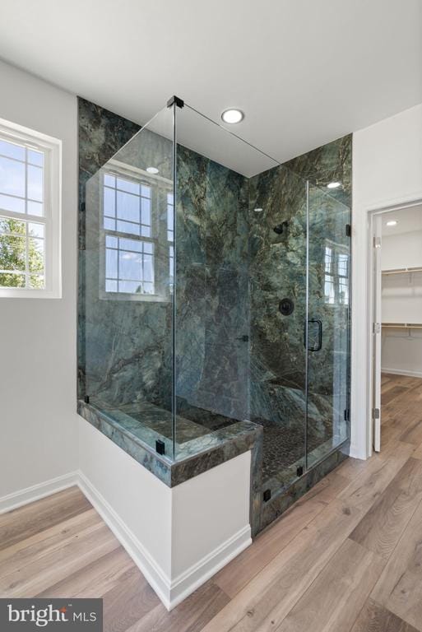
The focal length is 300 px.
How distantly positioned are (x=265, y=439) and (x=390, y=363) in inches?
175

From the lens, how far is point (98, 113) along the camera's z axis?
7.48 feet

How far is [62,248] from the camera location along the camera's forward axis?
7.01ft

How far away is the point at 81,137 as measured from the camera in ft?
7.25

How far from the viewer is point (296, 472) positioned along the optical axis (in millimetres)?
2041

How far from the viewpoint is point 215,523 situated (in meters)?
1.41

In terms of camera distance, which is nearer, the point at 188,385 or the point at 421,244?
the point at 188,385

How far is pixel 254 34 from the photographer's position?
5.44 ft

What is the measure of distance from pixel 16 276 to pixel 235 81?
6.52 ft

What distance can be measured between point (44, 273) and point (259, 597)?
2.24 metres

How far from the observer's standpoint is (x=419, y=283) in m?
5.42

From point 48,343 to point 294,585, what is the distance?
1.97 metres

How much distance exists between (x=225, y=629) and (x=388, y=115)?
10.8 ft

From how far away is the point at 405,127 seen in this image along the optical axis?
7.44 ft

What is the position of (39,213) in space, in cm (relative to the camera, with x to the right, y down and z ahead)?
(-122, -73, 212)

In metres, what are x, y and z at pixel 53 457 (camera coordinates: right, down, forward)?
(-1.12, 1.00, 2.12)

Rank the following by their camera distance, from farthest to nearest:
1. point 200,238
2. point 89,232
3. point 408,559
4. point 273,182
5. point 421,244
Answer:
point 421,244 → point 273,182 → point 200,238 → point 89,232 → point 408,559

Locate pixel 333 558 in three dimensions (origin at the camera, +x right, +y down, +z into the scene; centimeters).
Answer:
(62, 122, 150)

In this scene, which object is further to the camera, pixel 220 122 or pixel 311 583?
pixel 220 122

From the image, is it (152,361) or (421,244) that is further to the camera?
(421,244)

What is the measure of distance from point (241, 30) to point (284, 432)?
2.93m

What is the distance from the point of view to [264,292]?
125 inches

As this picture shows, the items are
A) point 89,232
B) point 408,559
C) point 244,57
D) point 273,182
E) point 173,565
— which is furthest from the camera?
point 273,182
